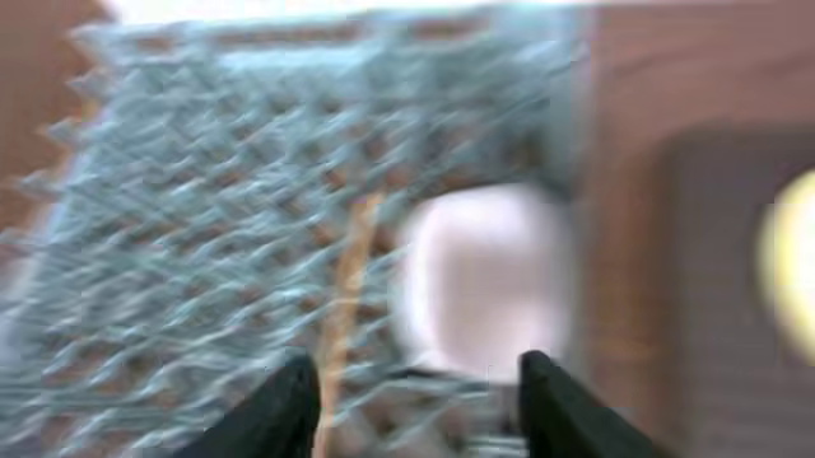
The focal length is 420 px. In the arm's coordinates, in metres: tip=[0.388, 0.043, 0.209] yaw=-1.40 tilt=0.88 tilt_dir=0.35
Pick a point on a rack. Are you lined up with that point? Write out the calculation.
Rack: pixel (191, 191)
Spot straight below the gripper: (470, 396)
Gap right in the picture ~ -0.258 m
Gap up in the picture ~ 0.182 m
Picture right, in the arm's axes = (cos(yaw), sin(yaw)) = (cos(-1.40), sin(-1.40)) = (0.170, -0.985)
Picture up, in the arm's axes = (-sin(yaw), cos(yaw)) = (0.985, 0.170)
Move = gap right * picture right + gap up * picture up = -0.258 * (0.170, -0.985) + 0.182 * (0.985, 0.170) = (0.135, 0.285) m
Goal = tip + move = (0.388, 0.043) + (0.135, 0.285) = (0.523, 0.328) m
Distance to move = sqrt(0.135**2 + 0.285**2) = 0.315 m
Lined up (within 0.02 m)? 0.315 >= 0.02, so no
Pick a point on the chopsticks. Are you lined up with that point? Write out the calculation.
Chopsticks: pixel (340, 305)
Spot straight below the gripper: (470, 396)
Gap right in the picture ~ -0.097 m
Gap up in the picture ~ 0.065 m
Picture right, in the arm's axes = (cos(yaw), sin(yaw)) = (cos(-1.40), sin(-1.40)) = (0.170, -0.985)
Picture up, in the arm's axes = (-sin(yaw), cos(yaw)) = (0.985, 0.170)
Move = gap right * picture right + gap up * picture up = -0.097 * (0.170, -0.985) + 0.065 * (0.985, 0.170) = (0.048, 0.107) m
Goal = tip + move = (0.388, 0.043) + (0.048, 0.107) = (0.436, 0.150) m
Distance to move = sqrt(0.048**2 + 0.107**2) = 0.117 m
Lined up (within 0.02 m)? 0.117 >= 0.02, so no
